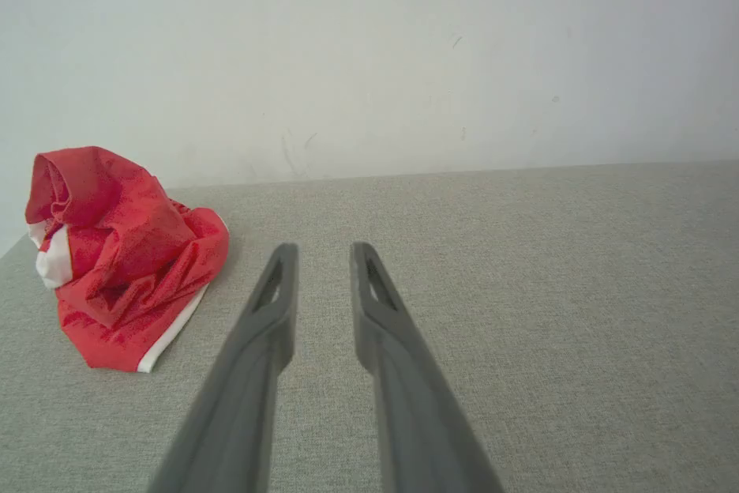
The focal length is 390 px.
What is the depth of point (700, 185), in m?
0.398
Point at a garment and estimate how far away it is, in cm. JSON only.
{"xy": [120, 260], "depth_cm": 24.4}
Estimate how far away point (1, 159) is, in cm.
57.6
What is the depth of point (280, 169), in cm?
60.1
